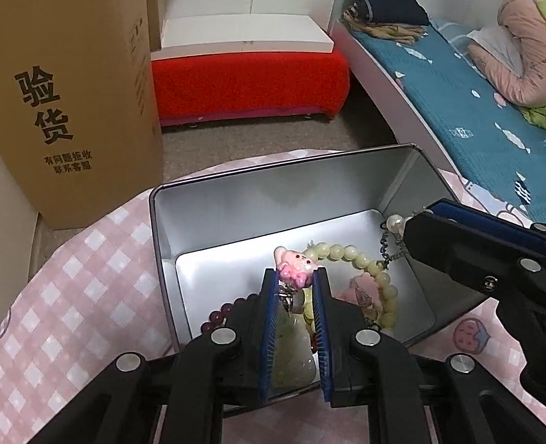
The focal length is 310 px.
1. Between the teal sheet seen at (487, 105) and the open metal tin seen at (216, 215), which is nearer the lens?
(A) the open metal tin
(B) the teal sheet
(A) the open metal tin
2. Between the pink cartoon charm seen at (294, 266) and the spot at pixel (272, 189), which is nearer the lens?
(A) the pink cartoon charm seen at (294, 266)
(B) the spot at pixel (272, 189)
(A) the pink cartoon charm seen at (294, 266)
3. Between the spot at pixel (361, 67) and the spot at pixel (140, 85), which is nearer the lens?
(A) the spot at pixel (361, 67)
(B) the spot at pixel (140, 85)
(B) the spot at pixel (140, 85)
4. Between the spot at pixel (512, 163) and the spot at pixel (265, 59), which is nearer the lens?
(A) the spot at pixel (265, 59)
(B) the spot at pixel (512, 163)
(B) the spot at pixel (512, 163)
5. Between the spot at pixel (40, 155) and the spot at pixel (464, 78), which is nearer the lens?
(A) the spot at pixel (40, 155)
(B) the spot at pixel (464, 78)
(A) the spot at pixel (40, 155)
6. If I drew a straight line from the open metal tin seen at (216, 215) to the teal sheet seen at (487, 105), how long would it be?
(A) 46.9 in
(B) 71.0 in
(A) 46.9 in
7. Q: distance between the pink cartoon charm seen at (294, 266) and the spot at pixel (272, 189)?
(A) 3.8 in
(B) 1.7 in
(B) 1.7 in
